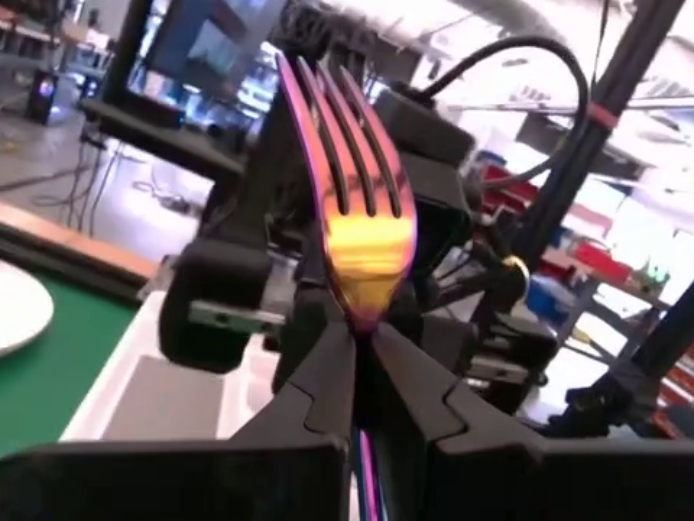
* **estimated depth of the surface at (224, 45):** 4 feet
* **estimated depth of the surface at (220, 20):** 4 feet
* **the surface at (528, 96) depth (from camera):** 15 feet
* **foreground pick, the surface at (151, 213) vs the iridescent fork at (356, 217):** the iridescent fork at (356, 217)
* **real distance the iridescent fork at (356, 217) to the surface at (54, 167):** 16 feet
* **the surface at (54, 167) depth:** 13 feet
* **the surface at (635, 278) vs the surface at (664, 339) farther:** the surface at (635, 278)
